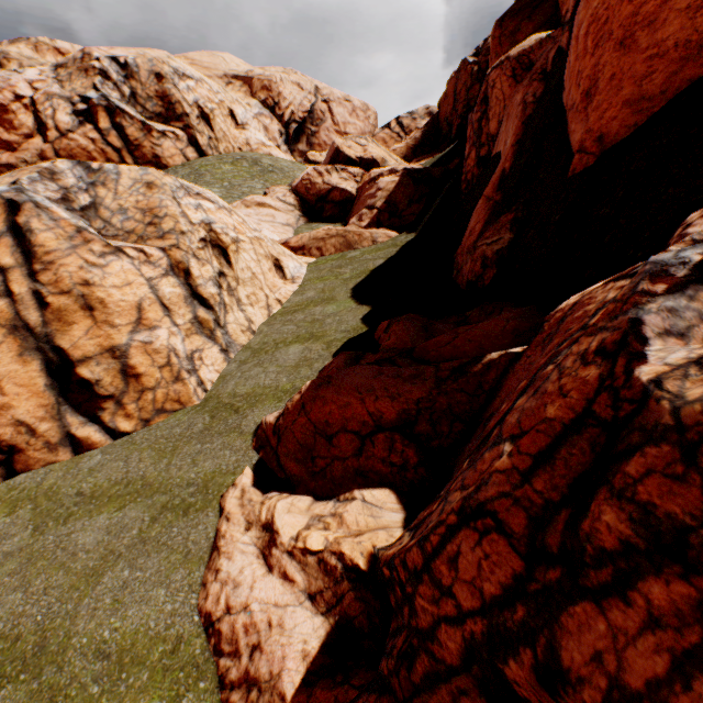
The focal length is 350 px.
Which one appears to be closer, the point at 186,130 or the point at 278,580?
the point at 278,580

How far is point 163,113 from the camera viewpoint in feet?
150

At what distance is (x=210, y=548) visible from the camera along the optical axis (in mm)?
6539

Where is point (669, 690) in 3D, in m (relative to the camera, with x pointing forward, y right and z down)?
(1.76, 1.60, 1.70)

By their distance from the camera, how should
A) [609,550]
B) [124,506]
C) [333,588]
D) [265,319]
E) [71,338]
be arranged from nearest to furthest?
[609,550] < [333,588] < [124,506] < [71,338] < [265,319]

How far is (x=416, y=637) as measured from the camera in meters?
3.19

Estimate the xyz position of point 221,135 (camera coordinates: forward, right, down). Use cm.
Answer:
(5262, -1949, -3232)

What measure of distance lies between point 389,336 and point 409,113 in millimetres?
87492

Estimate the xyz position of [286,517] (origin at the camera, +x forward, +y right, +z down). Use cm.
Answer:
(623, -116, 295)

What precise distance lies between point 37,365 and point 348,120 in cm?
7973

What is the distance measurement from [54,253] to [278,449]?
28.4 feet

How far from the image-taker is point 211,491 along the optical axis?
765 cm

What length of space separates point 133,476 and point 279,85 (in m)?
75.1

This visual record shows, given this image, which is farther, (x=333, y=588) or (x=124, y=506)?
(x=124, y=506)

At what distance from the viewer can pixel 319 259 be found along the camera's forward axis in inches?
829

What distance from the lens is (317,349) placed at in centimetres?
1188

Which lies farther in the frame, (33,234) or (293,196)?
(293,196)

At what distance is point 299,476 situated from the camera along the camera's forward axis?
295 inches

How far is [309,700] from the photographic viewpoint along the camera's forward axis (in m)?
4.00

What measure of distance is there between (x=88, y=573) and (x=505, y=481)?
785 cm

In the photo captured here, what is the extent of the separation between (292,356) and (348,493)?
6136 mm

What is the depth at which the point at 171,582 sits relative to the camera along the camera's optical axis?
6.12 m

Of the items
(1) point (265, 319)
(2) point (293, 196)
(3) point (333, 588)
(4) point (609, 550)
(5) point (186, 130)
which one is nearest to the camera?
(4) point (609, 550)
